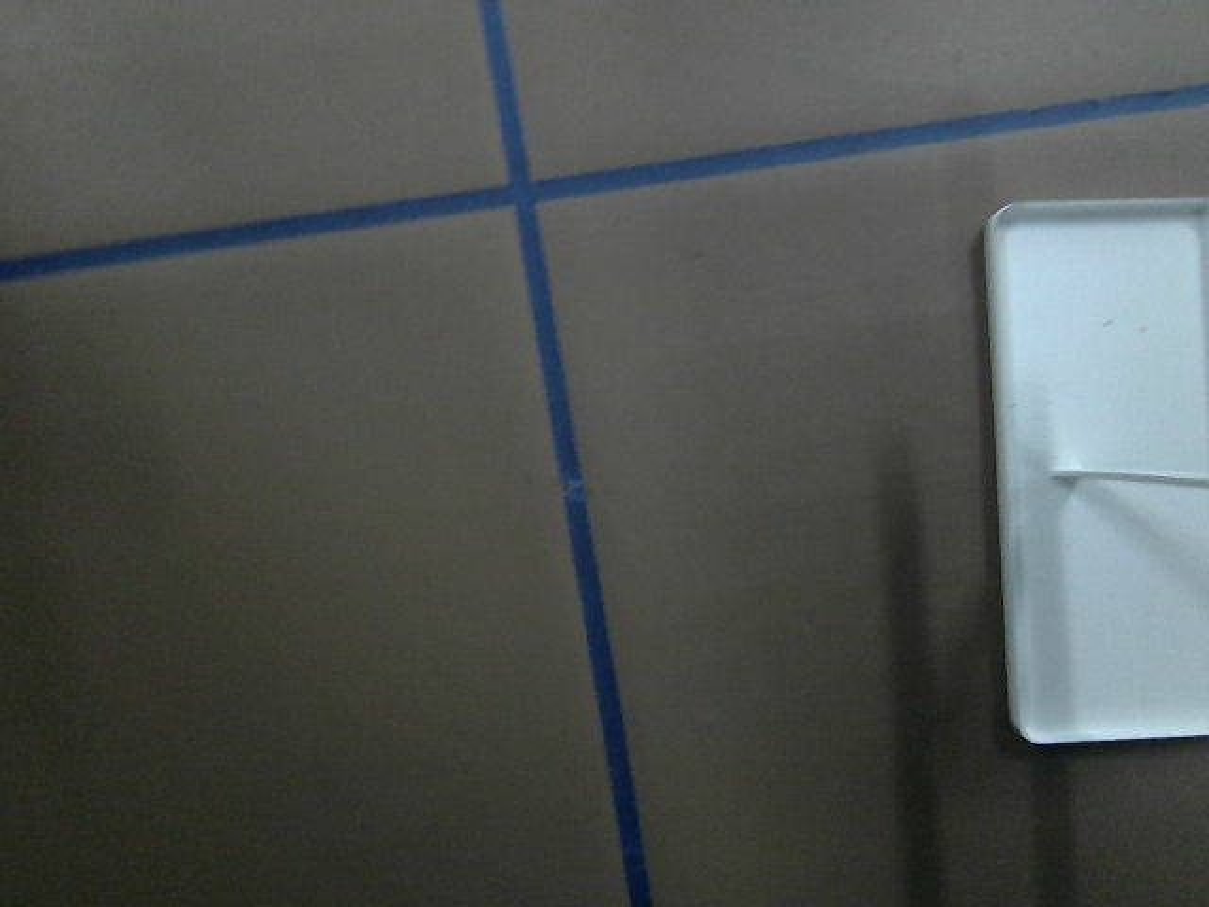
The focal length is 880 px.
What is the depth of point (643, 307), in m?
0.393
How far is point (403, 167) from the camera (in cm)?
39.0
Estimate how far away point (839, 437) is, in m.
0.395
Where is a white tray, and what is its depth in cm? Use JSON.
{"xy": [1092, 282], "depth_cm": 39.7}
